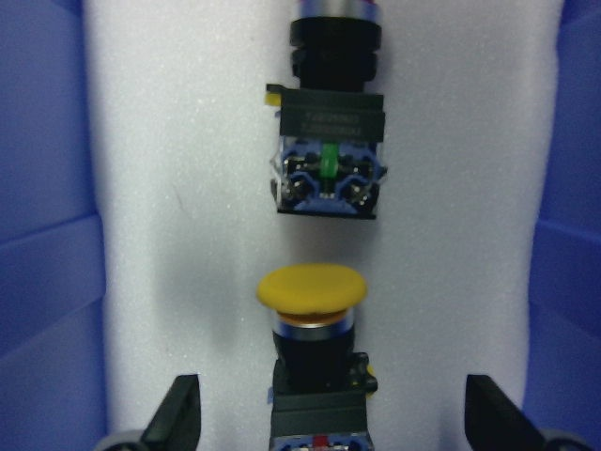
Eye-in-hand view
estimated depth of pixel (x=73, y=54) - 150 mm
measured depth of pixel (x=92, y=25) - 156 mm
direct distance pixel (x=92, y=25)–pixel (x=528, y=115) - 162 mm
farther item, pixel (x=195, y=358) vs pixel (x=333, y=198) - pixel (x=195, y=358)
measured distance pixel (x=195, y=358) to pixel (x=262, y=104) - 105 mm
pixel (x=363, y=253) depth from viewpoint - 172 mm
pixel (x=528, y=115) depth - 162 mm
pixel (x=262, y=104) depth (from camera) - 162 mm
